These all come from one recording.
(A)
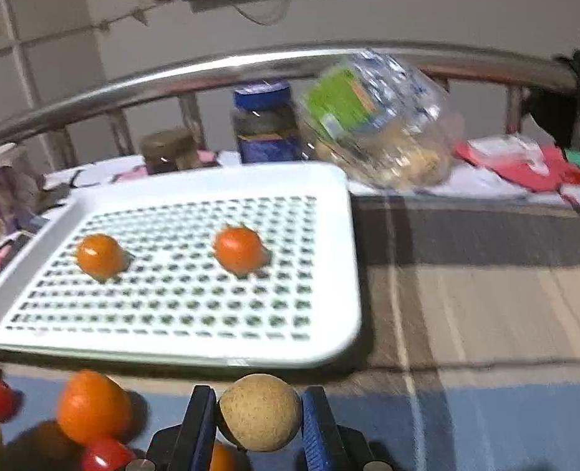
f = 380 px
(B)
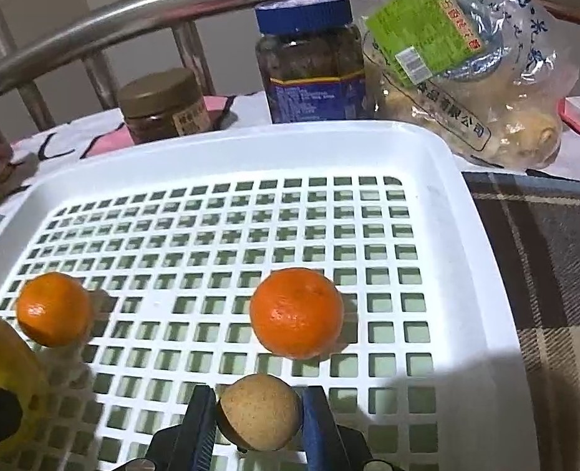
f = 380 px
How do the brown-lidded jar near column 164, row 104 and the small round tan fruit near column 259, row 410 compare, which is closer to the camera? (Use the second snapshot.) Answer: Closer: the small round tan fruit
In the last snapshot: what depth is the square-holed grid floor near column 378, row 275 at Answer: Somewhere near 7.1 inches.
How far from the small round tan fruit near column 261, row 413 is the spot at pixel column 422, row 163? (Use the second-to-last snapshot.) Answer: About 14.4 inches apart.
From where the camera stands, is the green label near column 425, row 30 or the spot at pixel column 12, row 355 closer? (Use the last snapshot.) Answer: That's the spot at pixel column 12, row 355.
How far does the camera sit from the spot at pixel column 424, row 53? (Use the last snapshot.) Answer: Looks like 9.4 inches.
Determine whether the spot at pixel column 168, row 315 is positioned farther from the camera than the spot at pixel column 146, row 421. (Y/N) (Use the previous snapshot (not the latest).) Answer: Y.
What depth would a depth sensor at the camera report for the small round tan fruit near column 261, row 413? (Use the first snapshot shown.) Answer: The camera is 4.1 inches from the small round tan fruit near column 261, row 413.
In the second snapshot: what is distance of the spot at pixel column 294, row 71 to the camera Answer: Roughly 9.1 inches.
